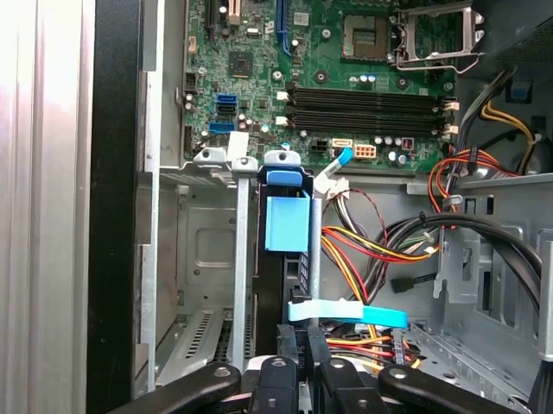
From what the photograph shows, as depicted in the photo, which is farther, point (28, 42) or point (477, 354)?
point (28, 42)

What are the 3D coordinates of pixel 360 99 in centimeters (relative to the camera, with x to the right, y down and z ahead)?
(7.4, -9.9, 30.1)

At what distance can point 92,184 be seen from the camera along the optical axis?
0.461 ft

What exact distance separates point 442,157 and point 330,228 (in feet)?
0.424

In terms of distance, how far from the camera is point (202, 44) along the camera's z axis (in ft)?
0.969

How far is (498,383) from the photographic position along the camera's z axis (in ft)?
0.707

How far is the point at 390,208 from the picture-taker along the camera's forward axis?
32.3cm

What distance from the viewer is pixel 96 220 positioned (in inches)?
5.56

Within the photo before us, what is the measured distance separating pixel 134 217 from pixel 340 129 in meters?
0.209

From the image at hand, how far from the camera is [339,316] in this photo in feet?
0.515

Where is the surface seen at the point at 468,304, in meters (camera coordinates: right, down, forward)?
(0.160, 0.078, 0.281)

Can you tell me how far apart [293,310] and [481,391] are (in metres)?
0.150

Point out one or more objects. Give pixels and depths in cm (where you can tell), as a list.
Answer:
- metal drive cage (194,251): 31.3 cm
- disk (287,224): 16.3 cm
- flat blue cable (345,312)

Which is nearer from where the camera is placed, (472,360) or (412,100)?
(472,360)

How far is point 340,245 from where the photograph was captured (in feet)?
1.032

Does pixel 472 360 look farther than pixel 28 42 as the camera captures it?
No

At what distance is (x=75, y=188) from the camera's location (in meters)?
0.310

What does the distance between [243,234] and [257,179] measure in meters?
0.027
